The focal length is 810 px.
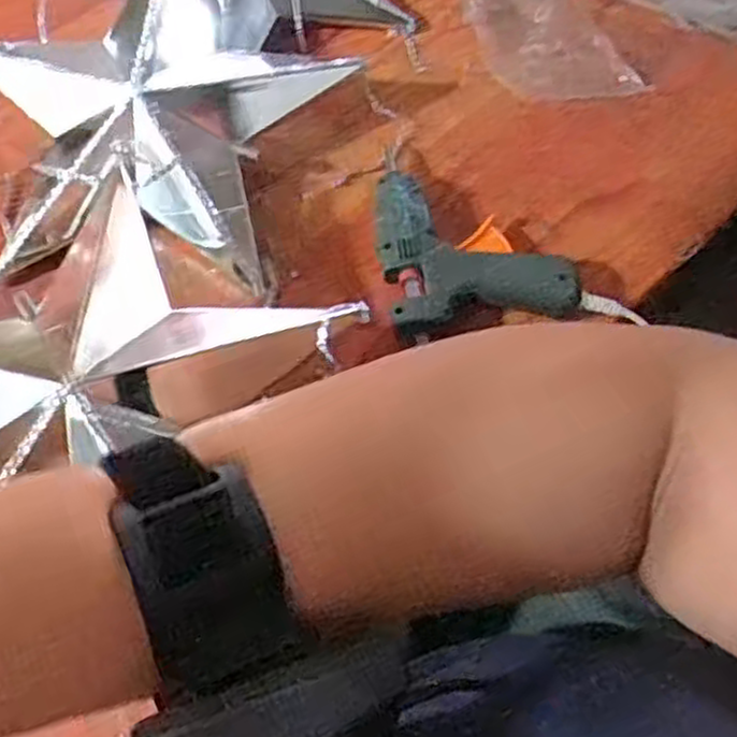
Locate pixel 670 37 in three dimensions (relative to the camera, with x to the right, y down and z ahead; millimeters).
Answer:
(213, -233, 554)

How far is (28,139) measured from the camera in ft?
1.76

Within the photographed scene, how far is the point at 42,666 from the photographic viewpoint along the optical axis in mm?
203

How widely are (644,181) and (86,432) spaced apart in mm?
376

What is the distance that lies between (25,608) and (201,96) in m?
0.36

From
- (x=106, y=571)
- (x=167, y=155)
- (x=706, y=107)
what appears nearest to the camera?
(x=106, y=571)

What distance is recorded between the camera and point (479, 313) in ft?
1.59

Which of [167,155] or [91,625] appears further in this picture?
[167,155]

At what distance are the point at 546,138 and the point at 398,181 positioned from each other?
115 millimetres

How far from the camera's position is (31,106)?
1.648 ft

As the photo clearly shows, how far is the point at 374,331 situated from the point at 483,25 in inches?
9.91

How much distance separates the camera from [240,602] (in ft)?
0.71

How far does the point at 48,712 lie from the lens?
0.677ft

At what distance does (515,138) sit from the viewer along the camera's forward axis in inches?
21.38

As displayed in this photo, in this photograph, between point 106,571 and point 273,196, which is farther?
point 273,196

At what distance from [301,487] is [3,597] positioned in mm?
78

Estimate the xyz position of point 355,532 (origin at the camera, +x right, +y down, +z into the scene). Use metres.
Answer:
(-0.004, 0.046, 0.233)

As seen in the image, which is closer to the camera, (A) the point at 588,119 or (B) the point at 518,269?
(B) the point at 518,269

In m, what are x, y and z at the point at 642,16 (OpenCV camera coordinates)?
(0.193, -0.248, 0.554)

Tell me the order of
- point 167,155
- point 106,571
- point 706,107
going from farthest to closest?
point 706,107, point 167,155, point 106,571

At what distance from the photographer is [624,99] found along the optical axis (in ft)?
1.78

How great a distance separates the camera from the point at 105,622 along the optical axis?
0.20 metres

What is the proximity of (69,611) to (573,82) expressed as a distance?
482mm
